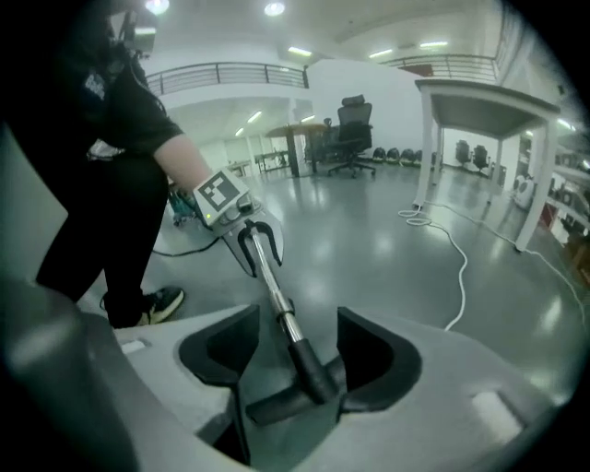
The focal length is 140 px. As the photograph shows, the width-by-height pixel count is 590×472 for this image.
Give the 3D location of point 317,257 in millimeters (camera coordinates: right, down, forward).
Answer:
(77, 82, 510)

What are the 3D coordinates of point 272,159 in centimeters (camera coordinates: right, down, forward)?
(-84.4, -261.6, 441.5)

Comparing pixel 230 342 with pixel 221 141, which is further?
pixel 221 141

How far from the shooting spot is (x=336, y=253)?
0.514 m

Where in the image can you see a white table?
(489, 101)

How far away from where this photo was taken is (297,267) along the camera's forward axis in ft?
1.576

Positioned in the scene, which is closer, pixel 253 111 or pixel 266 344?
pixel 266 344

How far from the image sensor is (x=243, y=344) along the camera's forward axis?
71mm

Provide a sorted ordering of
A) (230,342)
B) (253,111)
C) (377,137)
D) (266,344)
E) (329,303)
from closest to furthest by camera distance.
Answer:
(230,342) → (266,344) → (329,303) → (377,137) → (253,111)

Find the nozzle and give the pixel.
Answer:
(280, 403)

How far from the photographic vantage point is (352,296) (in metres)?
0.357

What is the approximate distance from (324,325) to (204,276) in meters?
0.493

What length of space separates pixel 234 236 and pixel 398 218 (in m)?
0.787

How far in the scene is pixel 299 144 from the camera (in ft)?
13.381

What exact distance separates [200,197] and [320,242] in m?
0.470

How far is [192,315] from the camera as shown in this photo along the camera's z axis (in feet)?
1.145

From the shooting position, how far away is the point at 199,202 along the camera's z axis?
0.205 metres

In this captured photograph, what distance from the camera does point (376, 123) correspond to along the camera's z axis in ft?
9.179

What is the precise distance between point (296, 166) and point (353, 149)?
95.2 centimetres
